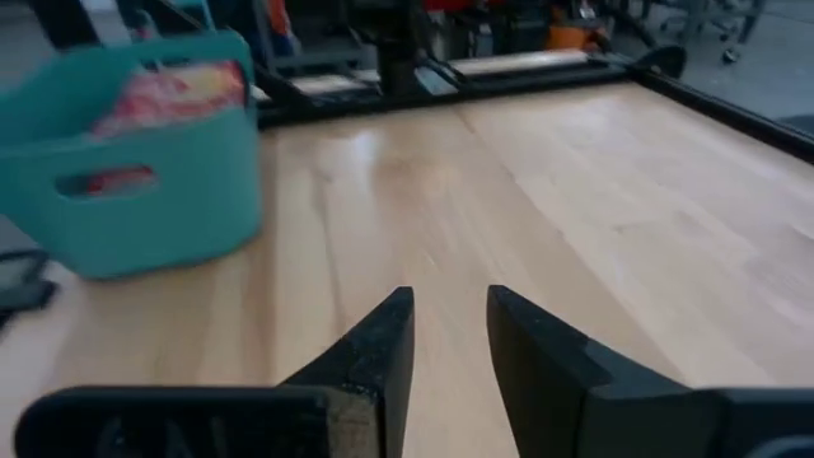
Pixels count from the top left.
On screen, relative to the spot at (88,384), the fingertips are higher.
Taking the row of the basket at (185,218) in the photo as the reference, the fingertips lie below it.
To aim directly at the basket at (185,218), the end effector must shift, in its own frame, down.
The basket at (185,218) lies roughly 0.254 metres from the fingertips.
